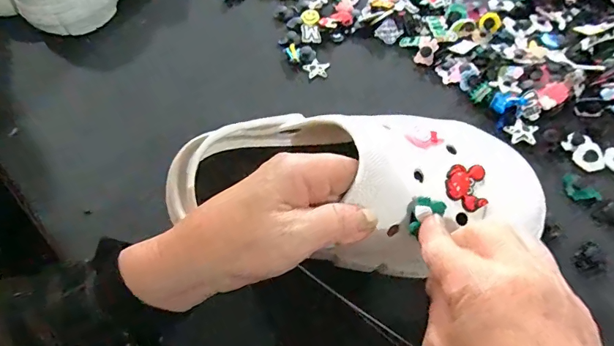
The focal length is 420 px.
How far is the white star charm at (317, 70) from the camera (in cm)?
44.6
